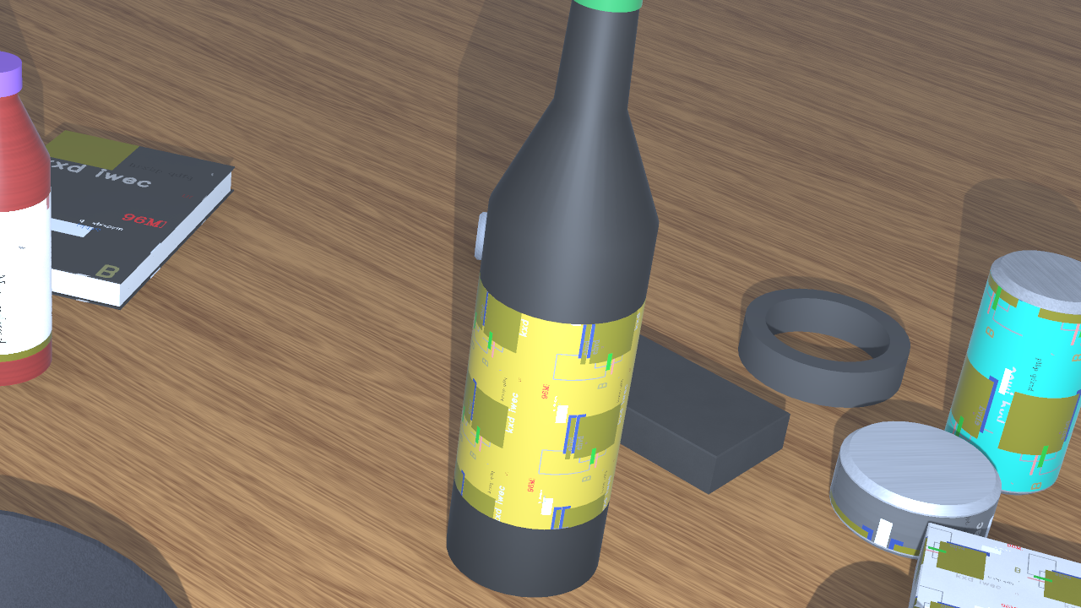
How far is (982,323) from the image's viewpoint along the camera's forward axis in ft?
3.055

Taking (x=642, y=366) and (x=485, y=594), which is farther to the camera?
(x=642, y=366)

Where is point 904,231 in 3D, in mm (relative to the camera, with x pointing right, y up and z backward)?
(261, 52, -1242)

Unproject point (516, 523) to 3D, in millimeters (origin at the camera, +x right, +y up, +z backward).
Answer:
(-11, -102, -803)

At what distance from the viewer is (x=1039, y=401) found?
0.922 m

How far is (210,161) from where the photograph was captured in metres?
1.154

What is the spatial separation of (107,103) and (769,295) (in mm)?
512

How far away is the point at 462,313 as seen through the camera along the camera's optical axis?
1055mm

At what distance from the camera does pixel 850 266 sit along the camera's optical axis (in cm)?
118.1

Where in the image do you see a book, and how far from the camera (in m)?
(122, 214), 1.073 m

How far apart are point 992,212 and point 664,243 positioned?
280 mm

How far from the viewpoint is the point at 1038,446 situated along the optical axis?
3.071ft

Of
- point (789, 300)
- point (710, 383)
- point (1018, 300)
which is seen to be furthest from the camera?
point (789, 300)

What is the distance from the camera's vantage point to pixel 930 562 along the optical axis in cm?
83.8

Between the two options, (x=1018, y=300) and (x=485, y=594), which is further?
(x=1018, y=300)

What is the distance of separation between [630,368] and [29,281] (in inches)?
12.97

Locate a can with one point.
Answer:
[911, 485]

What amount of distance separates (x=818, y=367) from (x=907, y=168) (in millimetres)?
390

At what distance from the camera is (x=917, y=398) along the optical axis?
1.036 m
